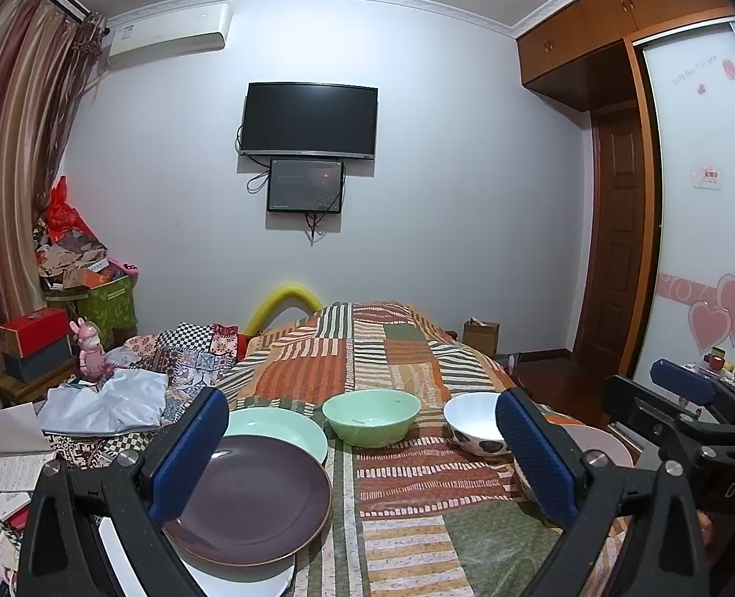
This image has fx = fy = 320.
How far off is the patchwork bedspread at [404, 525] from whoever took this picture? Somewhere near 26.4 cm.
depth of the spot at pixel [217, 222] 161.4 cm.
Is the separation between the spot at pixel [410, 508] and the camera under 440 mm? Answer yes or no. Yes
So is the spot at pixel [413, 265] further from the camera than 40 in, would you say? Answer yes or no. Yes
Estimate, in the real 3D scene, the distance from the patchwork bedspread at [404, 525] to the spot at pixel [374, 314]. roughly 73.8 cm
